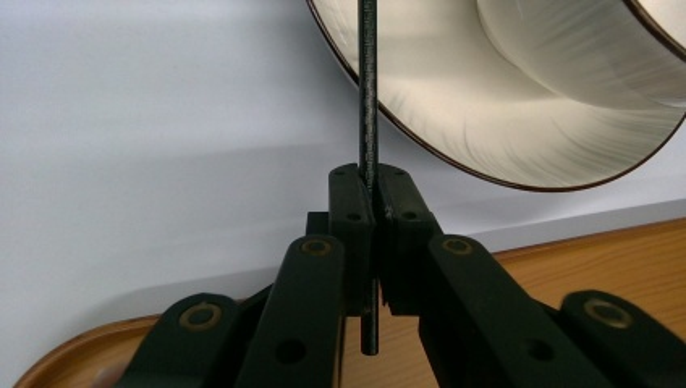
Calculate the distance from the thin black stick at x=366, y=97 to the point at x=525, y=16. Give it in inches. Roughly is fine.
2
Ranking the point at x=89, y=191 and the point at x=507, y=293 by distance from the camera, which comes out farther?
point at x=89, y=191
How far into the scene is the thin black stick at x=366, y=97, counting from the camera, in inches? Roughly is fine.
4
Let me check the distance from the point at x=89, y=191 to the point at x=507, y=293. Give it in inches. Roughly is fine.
5
